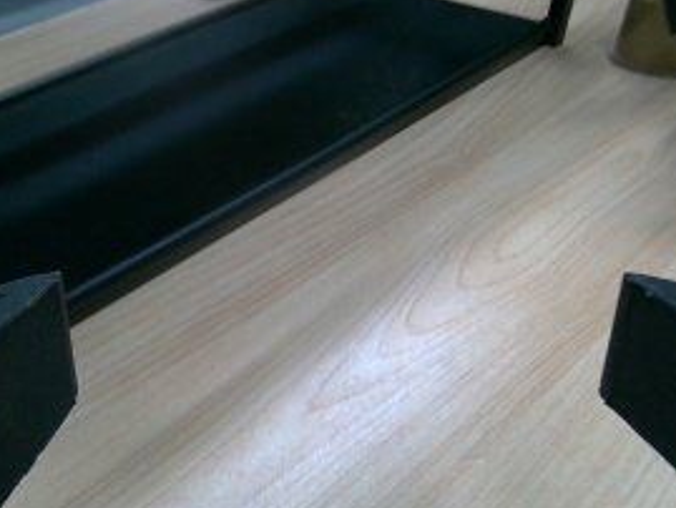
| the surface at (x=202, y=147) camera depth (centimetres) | 27.4 |
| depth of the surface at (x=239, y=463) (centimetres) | 16.6 |
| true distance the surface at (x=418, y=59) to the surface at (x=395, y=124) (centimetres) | 6.3 |
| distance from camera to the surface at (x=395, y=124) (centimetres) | 29.6 |
